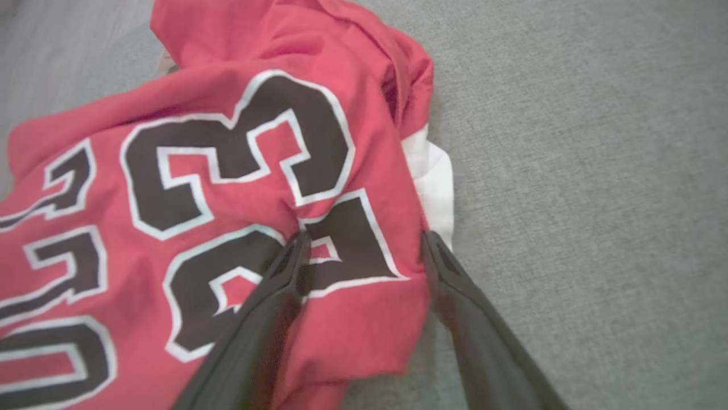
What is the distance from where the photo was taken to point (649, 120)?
11.6 cm

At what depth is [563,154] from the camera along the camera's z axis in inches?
4.55

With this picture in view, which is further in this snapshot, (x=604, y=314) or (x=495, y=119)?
(x=495, y=119)

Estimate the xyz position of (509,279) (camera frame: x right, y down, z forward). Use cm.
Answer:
(5.4, 2.3, 10.3)

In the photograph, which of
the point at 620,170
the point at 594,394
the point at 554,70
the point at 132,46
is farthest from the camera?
the point at 132,46

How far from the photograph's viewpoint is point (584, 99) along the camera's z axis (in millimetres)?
123

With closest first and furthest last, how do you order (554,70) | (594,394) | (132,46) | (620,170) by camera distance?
(594,394) → (620,170) → (554,70) → (132,46)

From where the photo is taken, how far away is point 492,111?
0.127 meters

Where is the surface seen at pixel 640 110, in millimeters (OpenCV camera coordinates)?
(123, -48, 118)

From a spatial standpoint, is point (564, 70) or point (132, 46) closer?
point (564, 70)

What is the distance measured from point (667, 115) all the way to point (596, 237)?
2.79 inches

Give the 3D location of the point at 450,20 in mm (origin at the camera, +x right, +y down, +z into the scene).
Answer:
(48, -111, 152)

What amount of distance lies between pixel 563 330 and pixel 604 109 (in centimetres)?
9.9

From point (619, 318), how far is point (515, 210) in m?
0.051

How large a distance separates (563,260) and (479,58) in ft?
0.343

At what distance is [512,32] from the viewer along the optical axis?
14.3 cm

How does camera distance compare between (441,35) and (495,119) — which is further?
(441,35)

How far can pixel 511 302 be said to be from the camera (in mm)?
101

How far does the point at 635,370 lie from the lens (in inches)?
3.57

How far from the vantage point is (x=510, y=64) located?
0.135 m

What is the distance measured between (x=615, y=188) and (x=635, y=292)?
0.041 metres

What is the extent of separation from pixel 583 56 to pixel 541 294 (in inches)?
4.74

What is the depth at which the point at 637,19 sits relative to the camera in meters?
0.137
